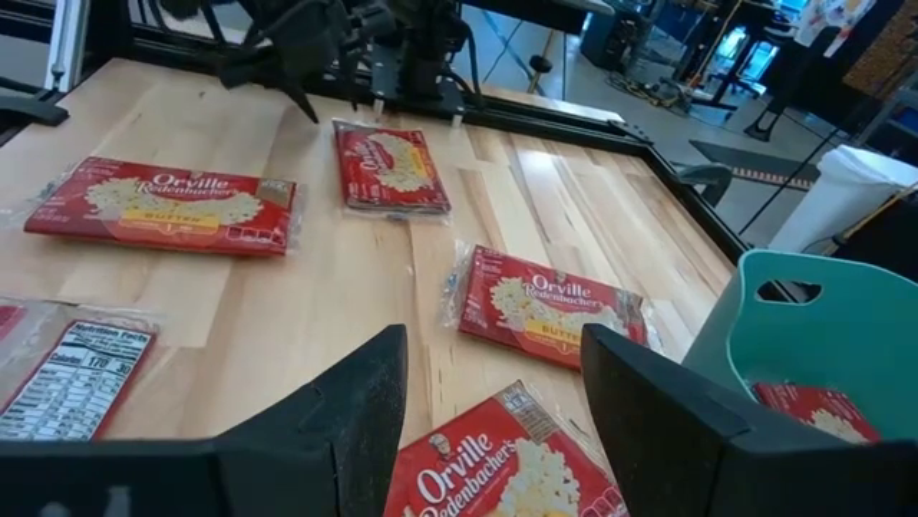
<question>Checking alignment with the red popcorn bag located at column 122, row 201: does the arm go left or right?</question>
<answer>Left.</answer>
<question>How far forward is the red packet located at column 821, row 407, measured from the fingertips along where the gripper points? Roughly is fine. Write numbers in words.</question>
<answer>Eighteen centimetres.</answer>
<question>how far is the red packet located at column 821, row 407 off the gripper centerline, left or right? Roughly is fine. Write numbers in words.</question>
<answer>Right by twenty-five centimetres.</answer>
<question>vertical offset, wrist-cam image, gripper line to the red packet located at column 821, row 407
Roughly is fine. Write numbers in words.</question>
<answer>Down by sixteen centimetres.</answer>
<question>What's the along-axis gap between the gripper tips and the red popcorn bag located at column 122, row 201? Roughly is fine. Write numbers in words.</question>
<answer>Twenty-three centimetres.</answer>
